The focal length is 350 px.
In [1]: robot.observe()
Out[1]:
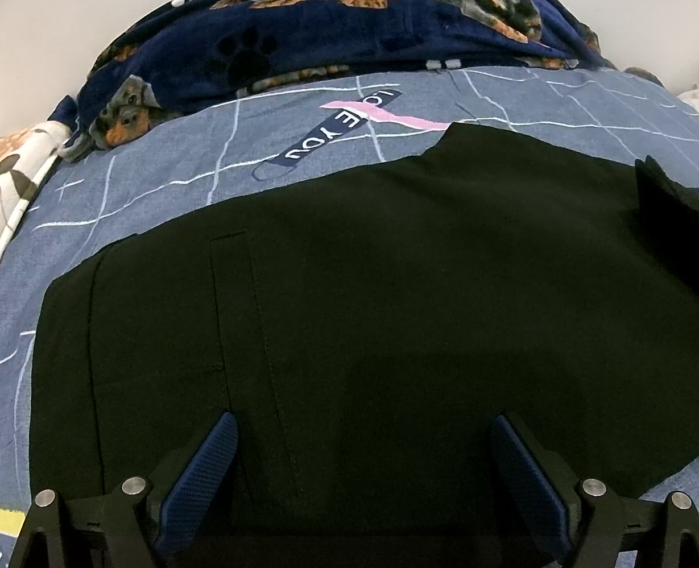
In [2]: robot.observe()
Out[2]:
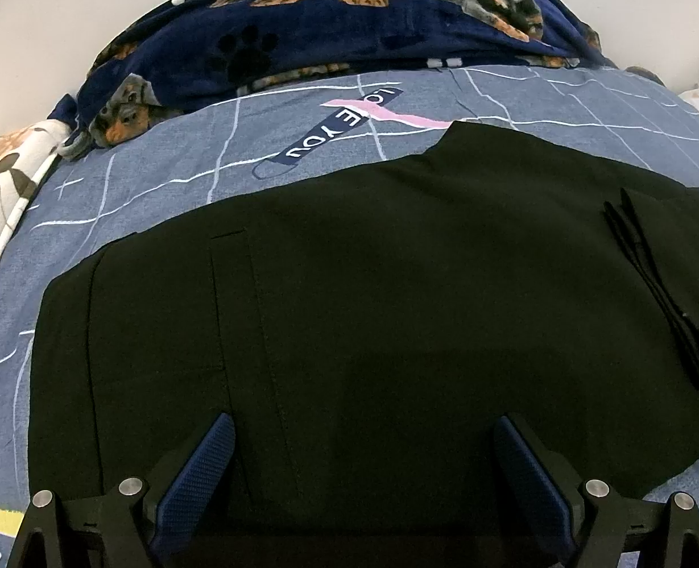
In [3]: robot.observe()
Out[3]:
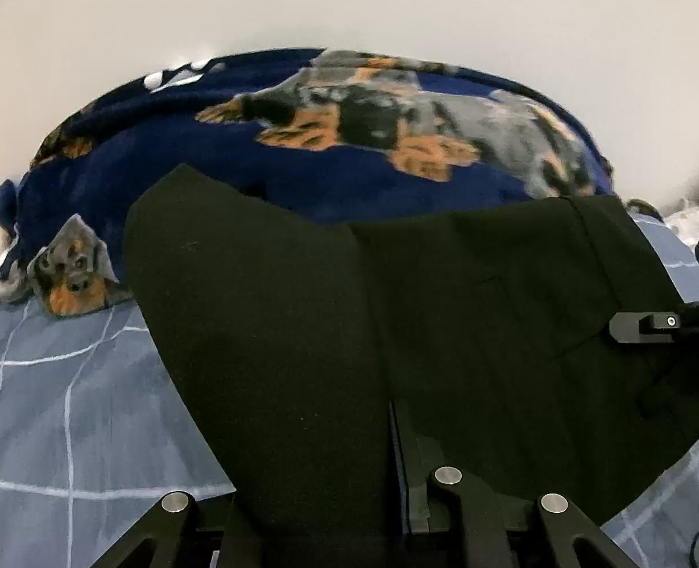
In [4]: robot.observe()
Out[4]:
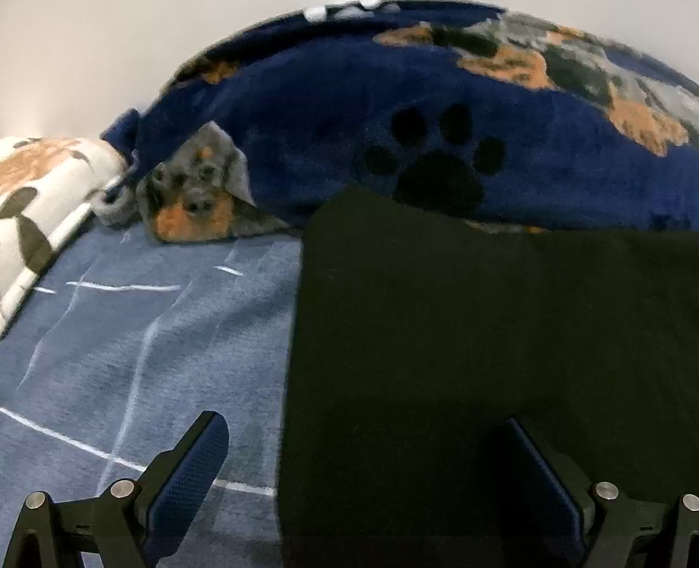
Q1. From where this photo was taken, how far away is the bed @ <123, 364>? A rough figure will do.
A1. 14cm.

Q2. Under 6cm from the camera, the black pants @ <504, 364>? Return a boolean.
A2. False

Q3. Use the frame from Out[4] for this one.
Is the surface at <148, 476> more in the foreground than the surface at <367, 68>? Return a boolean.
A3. True

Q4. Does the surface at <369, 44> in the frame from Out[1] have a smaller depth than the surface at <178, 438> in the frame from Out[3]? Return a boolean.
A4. False

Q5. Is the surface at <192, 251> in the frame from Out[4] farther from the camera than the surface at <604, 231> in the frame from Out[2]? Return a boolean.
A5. True

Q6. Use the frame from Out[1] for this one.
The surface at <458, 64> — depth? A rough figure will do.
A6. 36cm.

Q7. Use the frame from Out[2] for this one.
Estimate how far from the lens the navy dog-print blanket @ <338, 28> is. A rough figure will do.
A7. 30cm.

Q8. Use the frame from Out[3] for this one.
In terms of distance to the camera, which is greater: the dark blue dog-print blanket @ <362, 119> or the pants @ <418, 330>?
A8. The dark blue dog-print blanket.

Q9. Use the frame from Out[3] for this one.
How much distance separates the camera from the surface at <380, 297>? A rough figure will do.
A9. 16cm.

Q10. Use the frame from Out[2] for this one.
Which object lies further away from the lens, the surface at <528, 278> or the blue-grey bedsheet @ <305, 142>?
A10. The blue-grey bedsheet @ <305, 142>.

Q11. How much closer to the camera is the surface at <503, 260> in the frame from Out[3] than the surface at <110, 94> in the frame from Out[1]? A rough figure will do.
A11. 15cm.

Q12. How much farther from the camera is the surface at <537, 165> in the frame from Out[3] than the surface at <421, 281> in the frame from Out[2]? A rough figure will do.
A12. 16cm.

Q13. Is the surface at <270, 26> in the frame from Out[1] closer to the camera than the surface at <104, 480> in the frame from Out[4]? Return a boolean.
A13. False

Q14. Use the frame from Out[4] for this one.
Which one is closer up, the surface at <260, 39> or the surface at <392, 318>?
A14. The surface at <392, 318>.

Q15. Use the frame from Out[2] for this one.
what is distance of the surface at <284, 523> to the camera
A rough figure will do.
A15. 9cm.

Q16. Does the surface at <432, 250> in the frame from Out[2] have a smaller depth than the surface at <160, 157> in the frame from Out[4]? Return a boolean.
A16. True

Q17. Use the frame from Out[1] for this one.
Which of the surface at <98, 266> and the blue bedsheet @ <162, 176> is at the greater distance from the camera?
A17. The blue bedsheet @ <162, 176>.

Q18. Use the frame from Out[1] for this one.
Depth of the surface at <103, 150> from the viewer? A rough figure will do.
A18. 34cm.

